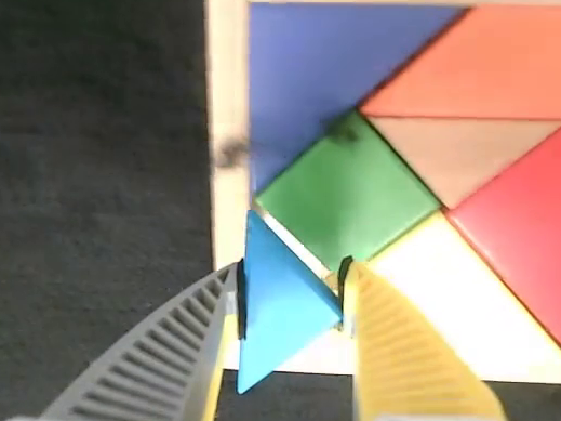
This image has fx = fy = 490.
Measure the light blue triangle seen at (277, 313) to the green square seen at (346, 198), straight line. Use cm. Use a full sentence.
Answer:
The segment joining the light blue triangle seen at (277, 313) and the green square seen at (346, 198) has a length of 3.5 cm.
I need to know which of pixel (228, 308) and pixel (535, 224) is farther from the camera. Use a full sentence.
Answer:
Checking pixel (228, 308) against pixel (535, 224), the farther from the camera turns out to be pixel (535, 224).
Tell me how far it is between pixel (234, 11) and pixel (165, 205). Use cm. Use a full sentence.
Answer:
A straight line from pixel (234, 11) to pixel (165, 205) would be 5.6 cm long.
